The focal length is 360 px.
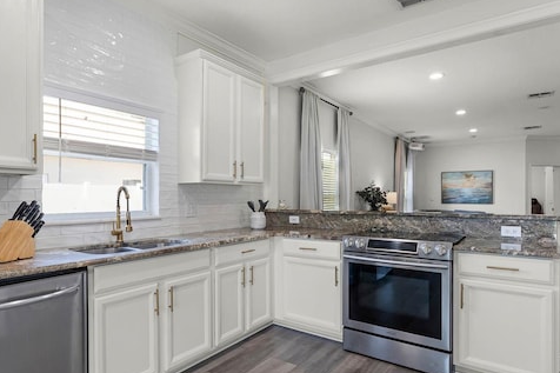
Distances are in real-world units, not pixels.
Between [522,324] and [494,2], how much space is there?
7.53 feet

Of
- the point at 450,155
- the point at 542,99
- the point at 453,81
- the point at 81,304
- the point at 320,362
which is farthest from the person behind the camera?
the point at 450,155

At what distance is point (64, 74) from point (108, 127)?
455 millimetres

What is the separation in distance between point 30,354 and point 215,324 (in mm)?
1294

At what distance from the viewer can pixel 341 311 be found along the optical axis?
9.82ft

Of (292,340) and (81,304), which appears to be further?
(292,340)

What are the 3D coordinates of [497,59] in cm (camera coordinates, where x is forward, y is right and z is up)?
(439, 246, 144)

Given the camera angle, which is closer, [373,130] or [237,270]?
[237,270]

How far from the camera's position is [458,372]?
2531 mm

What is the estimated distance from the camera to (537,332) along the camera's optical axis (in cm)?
229

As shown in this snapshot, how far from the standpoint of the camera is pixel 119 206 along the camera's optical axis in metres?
2.52

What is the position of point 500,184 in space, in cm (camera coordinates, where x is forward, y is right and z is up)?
(985, 565, 5)

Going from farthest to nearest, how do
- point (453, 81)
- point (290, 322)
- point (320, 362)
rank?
point (453, 81), point (290, 322), point (320, 362)

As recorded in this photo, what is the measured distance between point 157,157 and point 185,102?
542 millimetres

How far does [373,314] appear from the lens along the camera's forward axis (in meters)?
2.79

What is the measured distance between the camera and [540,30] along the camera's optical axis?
11.9 ft

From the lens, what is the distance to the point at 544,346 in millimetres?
2268

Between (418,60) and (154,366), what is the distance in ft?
13.5

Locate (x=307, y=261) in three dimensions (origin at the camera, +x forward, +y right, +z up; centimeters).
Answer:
(319, 23, -66)

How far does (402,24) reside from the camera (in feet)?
10.8

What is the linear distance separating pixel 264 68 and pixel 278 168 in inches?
45.4

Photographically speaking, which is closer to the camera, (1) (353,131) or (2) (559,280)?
(2) (559,280)

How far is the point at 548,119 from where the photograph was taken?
7.60 m
